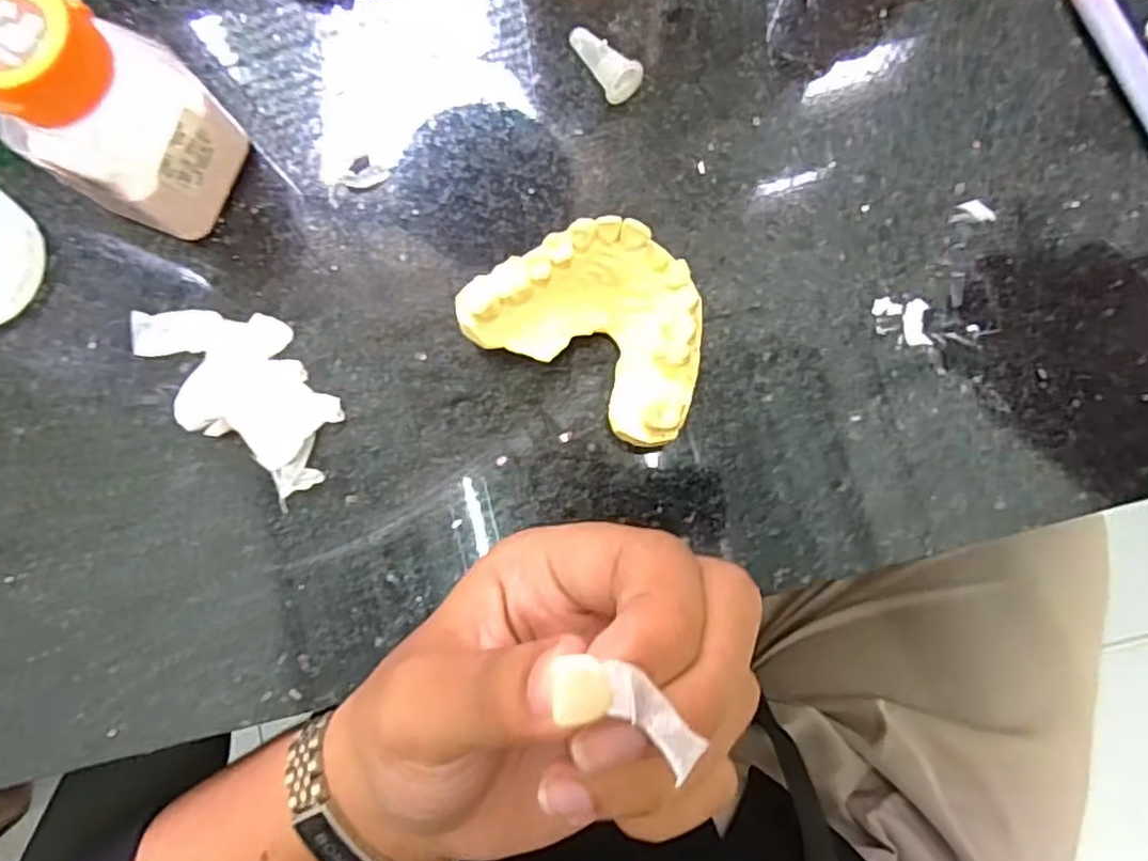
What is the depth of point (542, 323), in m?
0.194
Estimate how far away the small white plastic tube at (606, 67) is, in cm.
22.4
